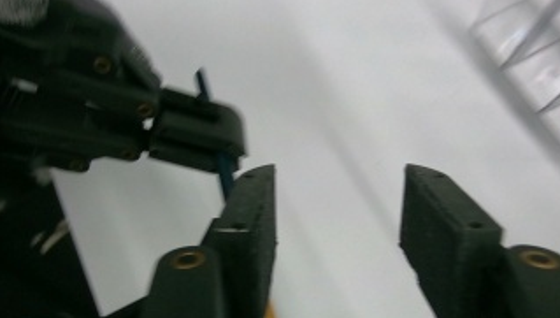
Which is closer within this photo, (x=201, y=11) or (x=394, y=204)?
(x=394, y=204)

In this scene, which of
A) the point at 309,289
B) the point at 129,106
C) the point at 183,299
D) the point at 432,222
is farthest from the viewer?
the point at 309,289

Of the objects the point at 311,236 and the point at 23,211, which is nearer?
the point at 311,236

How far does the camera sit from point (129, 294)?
252 mm

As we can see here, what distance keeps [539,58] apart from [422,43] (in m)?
0.08

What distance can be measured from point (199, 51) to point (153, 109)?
167 mm

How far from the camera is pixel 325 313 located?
0.23 metres

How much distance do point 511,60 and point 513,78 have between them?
14 mm

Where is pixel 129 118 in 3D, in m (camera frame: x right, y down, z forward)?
(-0.066, -0.018, 0.173)

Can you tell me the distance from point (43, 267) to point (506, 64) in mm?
409

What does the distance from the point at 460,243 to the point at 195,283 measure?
0.05 meters

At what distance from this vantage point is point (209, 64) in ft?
0.98

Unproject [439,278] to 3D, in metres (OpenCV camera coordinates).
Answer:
(0.034, 0.025, 0.077)

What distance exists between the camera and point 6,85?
0.14m

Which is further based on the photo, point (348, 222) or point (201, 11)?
point (201, 11)

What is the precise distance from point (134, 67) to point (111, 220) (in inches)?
6.36

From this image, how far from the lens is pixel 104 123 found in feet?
0.55

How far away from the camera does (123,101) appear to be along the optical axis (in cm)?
14.5

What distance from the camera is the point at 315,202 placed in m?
0.25

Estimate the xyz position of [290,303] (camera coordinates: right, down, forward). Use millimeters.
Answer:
(7, 90, 235)

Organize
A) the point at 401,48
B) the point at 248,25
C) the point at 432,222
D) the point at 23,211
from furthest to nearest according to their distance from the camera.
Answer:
the point at 23,211
the point at 248,25
the point at 401,48
the point at 432,222

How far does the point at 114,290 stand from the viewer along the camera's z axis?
254 millimetres

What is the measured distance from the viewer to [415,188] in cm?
9.1
